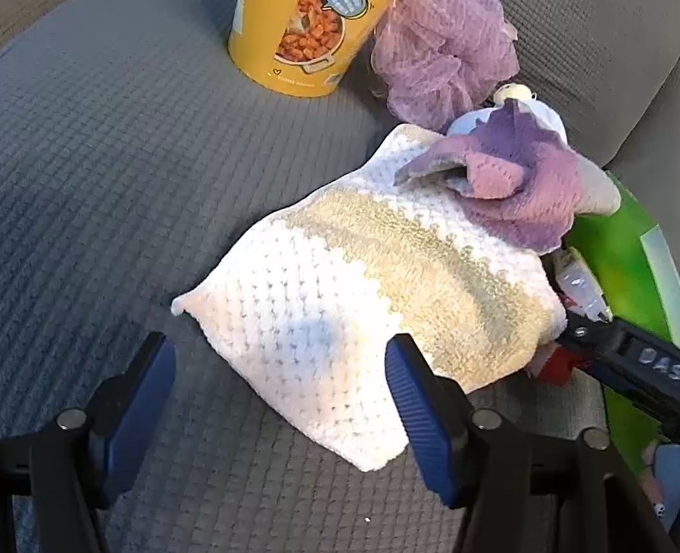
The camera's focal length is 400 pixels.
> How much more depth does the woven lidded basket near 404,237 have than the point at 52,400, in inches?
not in frame
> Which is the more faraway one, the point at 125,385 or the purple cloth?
the purple cloth
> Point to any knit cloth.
349,294
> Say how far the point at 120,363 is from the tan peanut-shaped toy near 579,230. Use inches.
not in view
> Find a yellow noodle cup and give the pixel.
310,9
